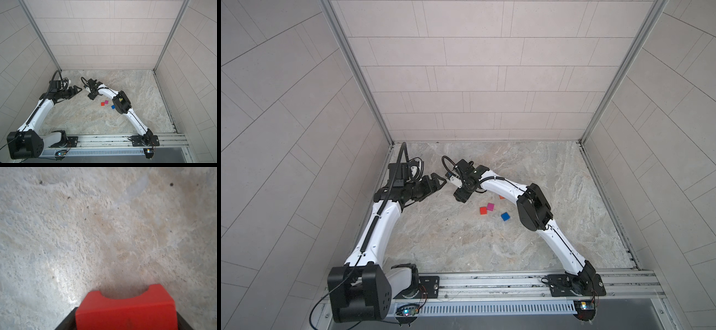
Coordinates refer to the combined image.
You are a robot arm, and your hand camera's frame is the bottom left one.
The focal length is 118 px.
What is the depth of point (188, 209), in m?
0.10
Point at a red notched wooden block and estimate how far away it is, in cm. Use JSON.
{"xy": [125, 317], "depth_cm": 6.9}
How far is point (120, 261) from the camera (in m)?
0.10
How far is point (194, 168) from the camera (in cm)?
9.4
